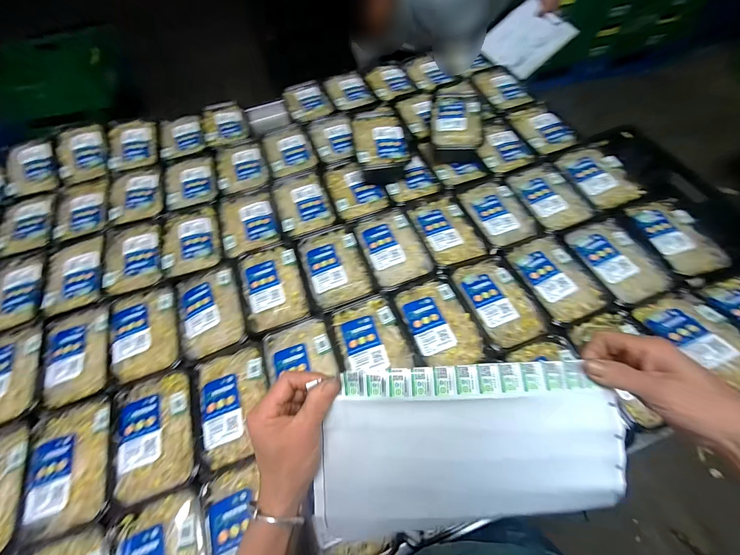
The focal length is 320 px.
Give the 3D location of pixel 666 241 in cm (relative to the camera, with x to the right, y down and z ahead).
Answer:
(54.7, -6.6, 58.4)

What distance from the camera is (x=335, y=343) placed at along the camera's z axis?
0.545m

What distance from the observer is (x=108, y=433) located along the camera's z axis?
1.604 ft

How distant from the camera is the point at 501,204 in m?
0.660

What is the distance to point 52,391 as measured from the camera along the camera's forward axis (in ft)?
1.748

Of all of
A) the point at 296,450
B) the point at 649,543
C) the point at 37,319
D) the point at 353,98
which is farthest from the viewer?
the point at 649,543

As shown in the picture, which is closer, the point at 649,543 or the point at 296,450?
the point at 296,450

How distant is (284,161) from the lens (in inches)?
30.01

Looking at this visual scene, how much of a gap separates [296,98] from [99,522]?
3.134 feet

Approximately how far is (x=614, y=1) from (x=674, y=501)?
2223 mm

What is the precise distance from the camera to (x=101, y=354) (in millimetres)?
552

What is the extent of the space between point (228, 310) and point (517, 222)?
585mm

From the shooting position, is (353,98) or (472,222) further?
(353,98)

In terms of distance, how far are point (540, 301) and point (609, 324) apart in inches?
4.43

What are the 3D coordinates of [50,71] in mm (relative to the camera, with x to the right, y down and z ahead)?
(-1564, -1009, 1548)

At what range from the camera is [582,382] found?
28.8 cm

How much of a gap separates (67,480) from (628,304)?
922 mm

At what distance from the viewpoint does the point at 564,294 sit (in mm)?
555

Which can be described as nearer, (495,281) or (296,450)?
(296,450)

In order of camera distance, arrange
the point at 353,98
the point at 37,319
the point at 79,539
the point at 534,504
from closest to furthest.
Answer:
the point at 534,504
the point at 79,539
the point at 37,319
the point at 353,98

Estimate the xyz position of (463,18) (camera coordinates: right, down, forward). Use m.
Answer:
(0.324, -0.894, 1.092)

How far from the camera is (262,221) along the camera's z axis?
679 mm

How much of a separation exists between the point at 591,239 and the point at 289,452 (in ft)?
2.079
